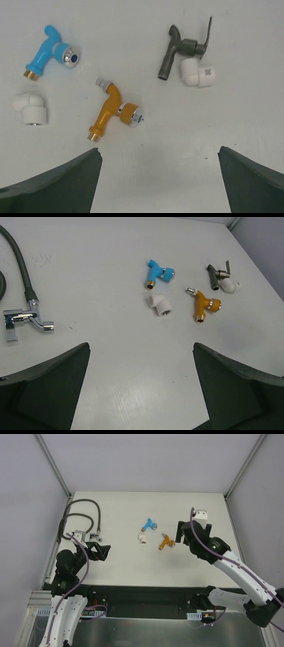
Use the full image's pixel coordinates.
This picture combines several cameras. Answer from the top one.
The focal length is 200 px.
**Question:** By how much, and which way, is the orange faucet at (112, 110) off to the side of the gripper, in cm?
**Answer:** left: 8.5

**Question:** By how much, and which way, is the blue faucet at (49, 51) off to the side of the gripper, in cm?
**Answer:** left: 20.5

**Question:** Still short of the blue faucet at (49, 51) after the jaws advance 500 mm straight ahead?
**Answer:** No.

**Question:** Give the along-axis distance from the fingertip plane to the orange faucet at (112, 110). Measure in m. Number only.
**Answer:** 0.169

